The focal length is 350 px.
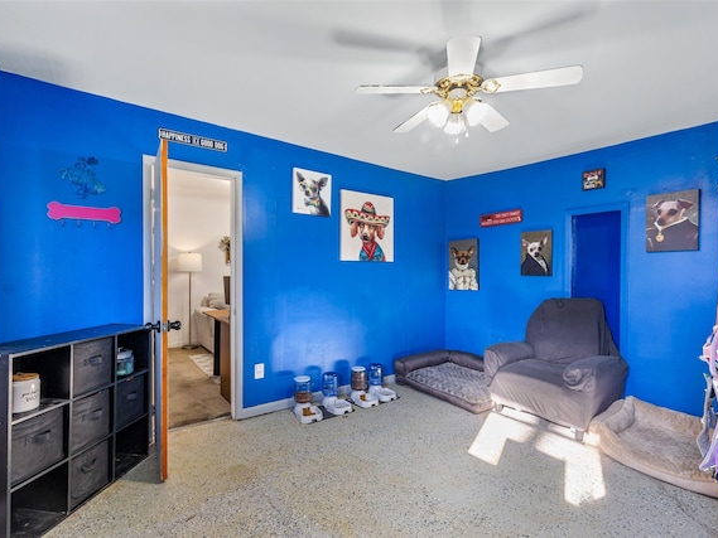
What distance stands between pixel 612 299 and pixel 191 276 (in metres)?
5.82

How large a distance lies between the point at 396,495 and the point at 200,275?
16.6ft

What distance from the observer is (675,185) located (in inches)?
114

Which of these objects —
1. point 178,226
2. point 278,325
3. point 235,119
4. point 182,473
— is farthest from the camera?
point 178,226

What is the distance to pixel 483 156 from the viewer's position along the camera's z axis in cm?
363

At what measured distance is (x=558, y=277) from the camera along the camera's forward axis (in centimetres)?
358

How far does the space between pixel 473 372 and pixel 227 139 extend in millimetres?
3471

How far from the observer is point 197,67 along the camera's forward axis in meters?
2.00

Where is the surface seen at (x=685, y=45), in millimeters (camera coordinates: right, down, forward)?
(1644, -1126, 1819)

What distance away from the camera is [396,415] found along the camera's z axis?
311 centimetres

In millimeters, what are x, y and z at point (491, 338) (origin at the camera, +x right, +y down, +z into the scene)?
(1534, 806, 4126)

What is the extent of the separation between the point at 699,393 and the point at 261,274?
3619 mm

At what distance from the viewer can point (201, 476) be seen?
6.97 ft

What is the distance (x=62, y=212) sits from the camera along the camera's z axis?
86.3 inches

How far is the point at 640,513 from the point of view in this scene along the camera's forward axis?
74.1 inches

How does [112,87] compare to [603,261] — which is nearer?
[112,87]

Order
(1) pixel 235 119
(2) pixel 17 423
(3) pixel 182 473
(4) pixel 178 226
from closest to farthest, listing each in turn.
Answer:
(2) pixel 17 423
(3) pixel 182 473
(1) pixel 235 119
(4) pixel 178 226

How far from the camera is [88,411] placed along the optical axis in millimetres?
1871

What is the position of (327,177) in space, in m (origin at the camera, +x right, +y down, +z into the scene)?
(-0.32, -0.92, 3.48)

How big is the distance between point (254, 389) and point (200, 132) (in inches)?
85.8

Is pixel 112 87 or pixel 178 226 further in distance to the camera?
pixel 178 226

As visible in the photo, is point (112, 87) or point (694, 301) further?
point (694, 301)

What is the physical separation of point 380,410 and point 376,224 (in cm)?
191
